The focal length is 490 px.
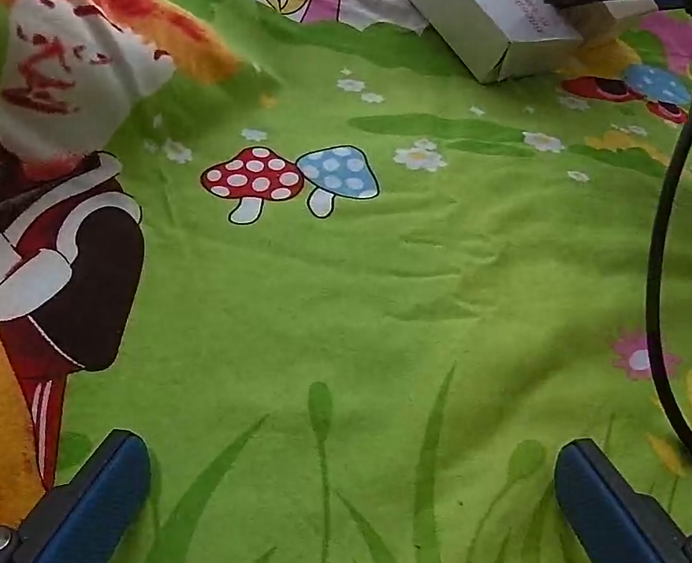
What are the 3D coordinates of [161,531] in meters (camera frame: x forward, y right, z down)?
(0.099, -0.044, 0.059)

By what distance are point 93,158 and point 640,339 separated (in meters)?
0.19

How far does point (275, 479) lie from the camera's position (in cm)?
10.9

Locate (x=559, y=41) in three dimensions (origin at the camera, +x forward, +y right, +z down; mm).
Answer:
(216, 112, -127)

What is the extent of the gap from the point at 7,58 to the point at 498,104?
0.21 meters

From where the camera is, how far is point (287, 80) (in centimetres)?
21.1

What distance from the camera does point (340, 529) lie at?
10.2 cm

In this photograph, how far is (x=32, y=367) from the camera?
107 millimetres

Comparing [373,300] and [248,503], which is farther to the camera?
[373,300]

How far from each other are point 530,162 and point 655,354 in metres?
0.10

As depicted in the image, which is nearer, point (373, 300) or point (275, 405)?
point (275, 405)

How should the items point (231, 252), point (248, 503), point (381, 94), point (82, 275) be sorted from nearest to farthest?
point (248, 503) < point (82, 275) < point (231, 252) < point (381, 94)

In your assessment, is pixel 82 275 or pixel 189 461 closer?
pixel 189 461

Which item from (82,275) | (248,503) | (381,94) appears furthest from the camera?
(381,94)

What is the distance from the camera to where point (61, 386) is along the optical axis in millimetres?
111

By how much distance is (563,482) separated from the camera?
0.10m

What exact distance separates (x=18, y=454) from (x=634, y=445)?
16.3 centimetres

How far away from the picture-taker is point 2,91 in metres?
0.11

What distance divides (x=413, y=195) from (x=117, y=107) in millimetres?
110

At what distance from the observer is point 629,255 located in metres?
0.16

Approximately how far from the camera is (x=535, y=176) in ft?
0.61

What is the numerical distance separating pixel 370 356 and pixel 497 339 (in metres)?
0.04

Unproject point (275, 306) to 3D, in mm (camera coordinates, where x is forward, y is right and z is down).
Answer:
(141, -21, 7)
